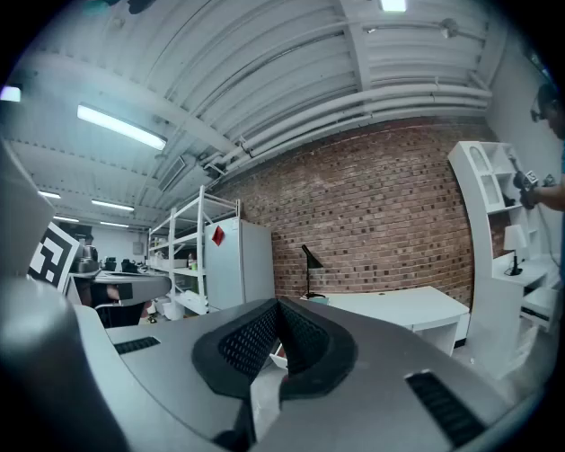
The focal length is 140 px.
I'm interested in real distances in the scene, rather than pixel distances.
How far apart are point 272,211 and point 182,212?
1.227 meters

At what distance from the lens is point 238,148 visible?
4.816 feet

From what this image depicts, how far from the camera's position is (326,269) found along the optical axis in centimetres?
125.7

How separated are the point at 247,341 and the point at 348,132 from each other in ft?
6.145

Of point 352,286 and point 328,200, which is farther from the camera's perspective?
point 328,200

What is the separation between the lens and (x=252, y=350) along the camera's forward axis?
0.235 feet

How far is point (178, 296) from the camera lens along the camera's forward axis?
1521 millimetres

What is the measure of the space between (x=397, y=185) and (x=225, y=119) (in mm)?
2046

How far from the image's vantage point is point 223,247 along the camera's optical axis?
1.115m

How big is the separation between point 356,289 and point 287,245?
0.825 meters

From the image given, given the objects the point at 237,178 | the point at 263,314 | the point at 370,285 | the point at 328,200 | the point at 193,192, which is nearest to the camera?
the point at 263,314

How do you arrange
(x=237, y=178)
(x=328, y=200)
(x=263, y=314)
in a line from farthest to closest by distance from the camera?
(x=237, y=178) → (x=328, y=200) → (x=263, y=314)

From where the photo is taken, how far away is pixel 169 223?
1985mm

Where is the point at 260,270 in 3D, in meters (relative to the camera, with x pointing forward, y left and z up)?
(1.247, 0.215, -0.429)

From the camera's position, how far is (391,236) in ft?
3.352

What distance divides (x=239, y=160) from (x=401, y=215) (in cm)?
193.8

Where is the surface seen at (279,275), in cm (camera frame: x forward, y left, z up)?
(147.9, 3.1, -56.0)

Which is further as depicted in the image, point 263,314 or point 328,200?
point 328,200

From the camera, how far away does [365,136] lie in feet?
3.988

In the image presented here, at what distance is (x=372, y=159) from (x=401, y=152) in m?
0.329

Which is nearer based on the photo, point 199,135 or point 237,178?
point 199,135

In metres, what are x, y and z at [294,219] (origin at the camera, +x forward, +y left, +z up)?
(1.491, -0.129, 0.069)

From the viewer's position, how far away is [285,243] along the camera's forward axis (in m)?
1.502
